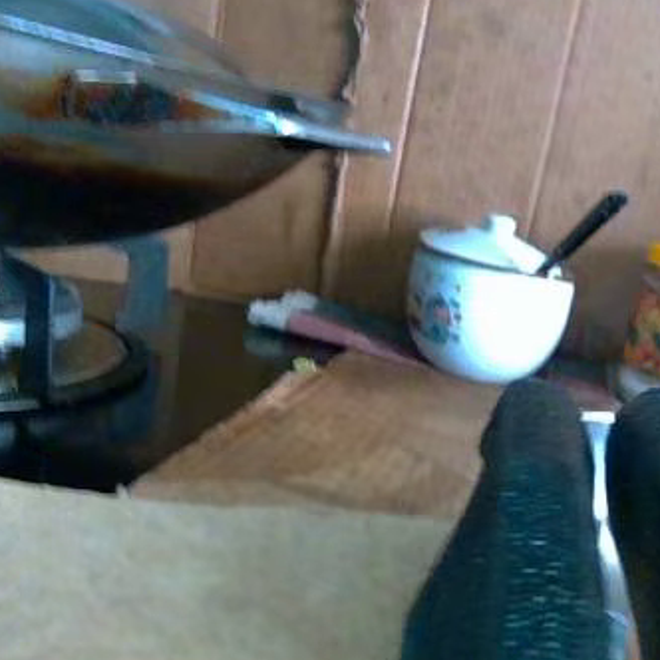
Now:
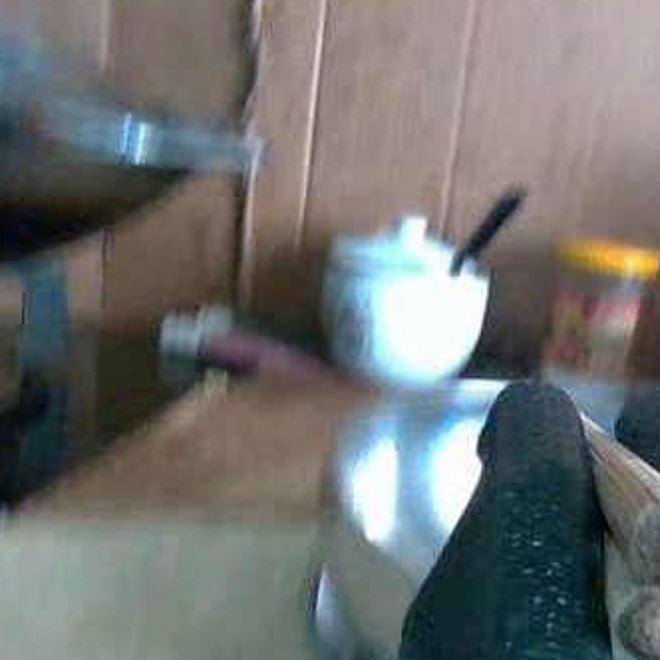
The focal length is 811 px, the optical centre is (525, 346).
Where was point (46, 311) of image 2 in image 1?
[150, 279]
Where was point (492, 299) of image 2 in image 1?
[576, 301]
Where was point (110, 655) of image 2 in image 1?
[235, 633]
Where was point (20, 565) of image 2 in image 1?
[146, 535]
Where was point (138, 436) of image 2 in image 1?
[236, 412]
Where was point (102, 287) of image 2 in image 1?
[191, 259]
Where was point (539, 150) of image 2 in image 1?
[633, 152]
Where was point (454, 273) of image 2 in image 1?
[542, 272]
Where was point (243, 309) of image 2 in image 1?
[327, 291]
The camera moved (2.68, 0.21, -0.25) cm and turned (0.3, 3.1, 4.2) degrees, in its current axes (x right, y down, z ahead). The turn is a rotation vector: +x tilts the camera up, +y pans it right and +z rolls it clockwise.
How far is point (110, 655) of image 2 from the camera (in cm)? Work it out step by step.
In image 1: (235, 633)
Lens distortion: small
Without the rotation = (235, 633) rotated by (-0.3, -3.1, -4.2) degrees = (207, 666)
Parallax in x = 207 - 110 = 97 px
Pixels from centre = 207 - 525 = -318 px
Depth = (focal length × move right - pixels from centre × move ahead) / parallax = (811 × 2.68 - (-318) × (-0.25)) / 97 = (2173.48 - 79.5) / 97 = 2093.98 / 97 = 21.6 cm
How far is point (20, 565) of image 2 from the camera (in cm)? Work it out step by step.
In image 1: (146, 535)
Lens distortion: small
Without the rotation = (146, 535) rotated by (-0.3, -3.1, -4.2) degrees = (106, 574)
Parallax in x = 106 - 20 = 86 px
Pixels from centre = 106 - 525 = -419 px
Depth = (focal length × move right - pixels from centre × move ahead) / parallax = (811 × 2.68 - (-419) × (-0.25)) / 86 = (2173.48 - 104.75) / 86 = 2068.73 / 86 = 24.1 cm
